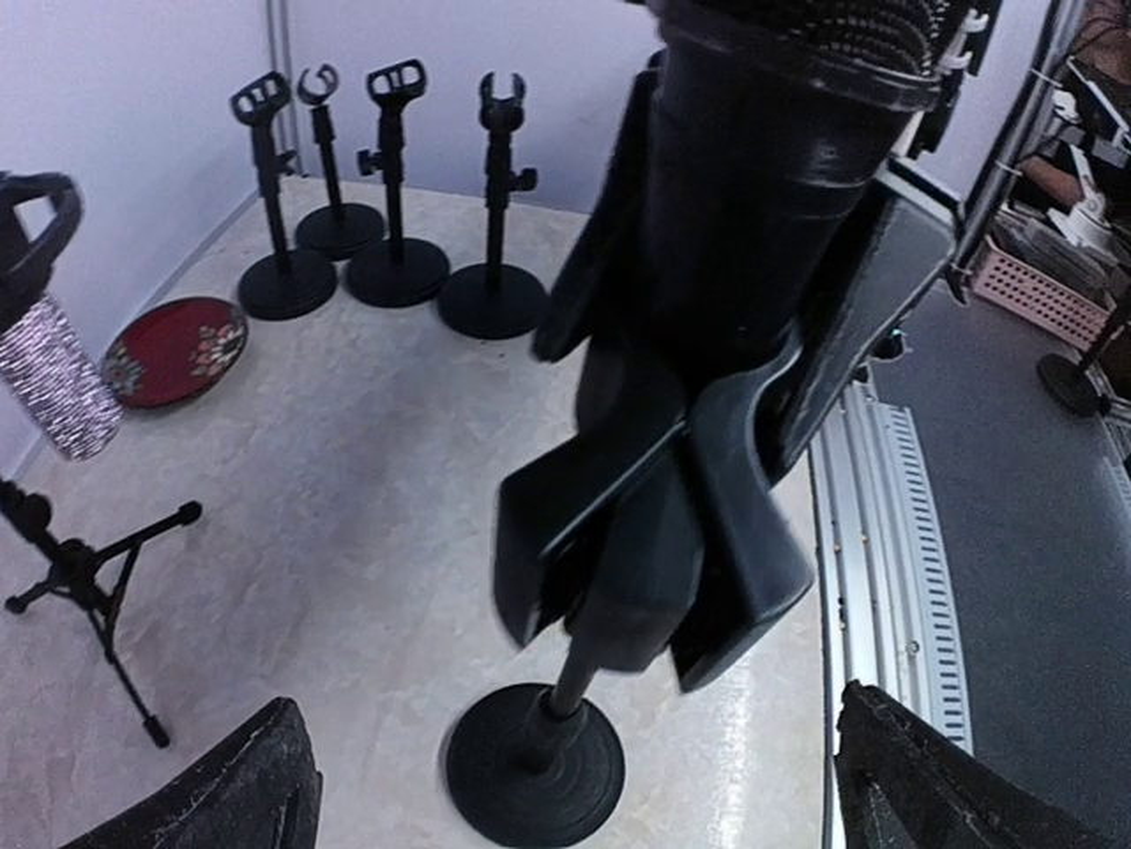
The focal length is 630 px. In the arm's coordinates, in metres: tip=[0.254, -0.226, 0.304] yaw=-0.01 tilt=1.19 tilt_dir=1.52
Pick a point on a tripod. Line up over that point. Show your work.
Tripod: pixel (73, 575)
Spot straight below the gripper: (528, 845)
Offset right in the picture ~ -0.298 m
Offset up in the picture ~ 0.110 m
Picture right, in the arm's axes = (cos(yaw), sin(yaw)) = (cos(-0.01), sin(-0.01)) = (1.000, -0.010)
Picture up, in the arm's axes = (-sin(yaw), cos(yaw)) = (0.010, 1.000)
Move = offset right * picture right + offset up * picture up = -0.298 * (1.000, -0.010) + 0.110 * (0.010, 1.000) = (-0.297, 0.113) m
Target = tip + move = (0.254, -0.226) + (-0.297, 0.113) = (-0.043, -0.113) m
Distance to move = sqrt((-0.297)**2 + 0.113**2) = 0.318 m
Lined up already (within 0.02 m)? 0.318 >= 0.02, so no
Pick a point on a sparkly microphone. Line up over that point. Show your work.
Sparkly microphone: pixel (48, 372)
Spot straight below the gripper: (528, 845)
Offset right in the picture ~ -0.201 m
Offset up in the picture ~ 0.116 m
Picture right, in the arm's axes = (cos(yaw), sin(yaw)) = (cos(-0.01), sin(-0.01)) = (1.000, -0.010)
Picture up, in the arm's axes = (-sin(yaw), cos(yaw)) = (0.010, 1.000)
Move = offset right * picture right + offset up * picture up = -0.201 * (1.000, -0.010) + 0.116 * (0.010, 1.000) = (-0.200, 0.118) m
Target = tip + move = (0.254, -0.226) + (-0.200, 0.118) = (0.054, -0.108) m
Distance to move = sqrt((-0.200)**2 + 0.118**2) = 0.232 m
Lined up already (within 0.02 m)? 0.232 >= 0.02, so no
